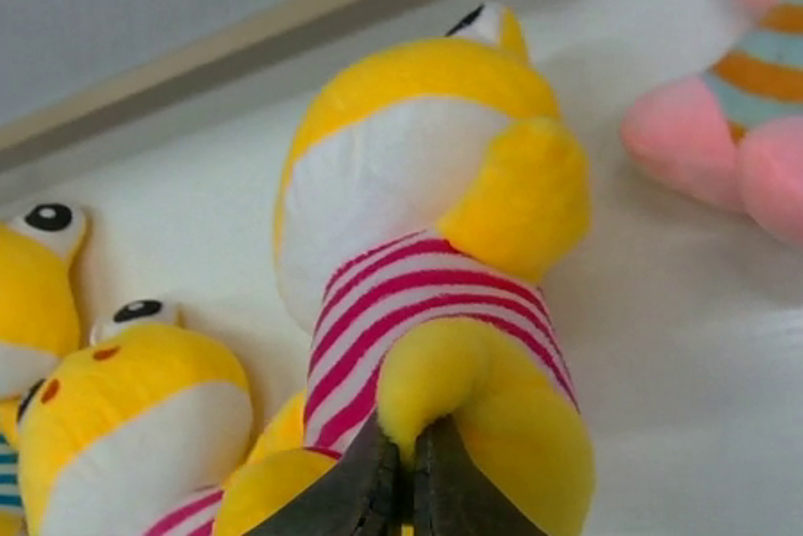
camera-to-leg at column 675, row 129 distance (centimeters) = 22.3
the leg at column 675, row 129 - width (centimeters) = 2.7
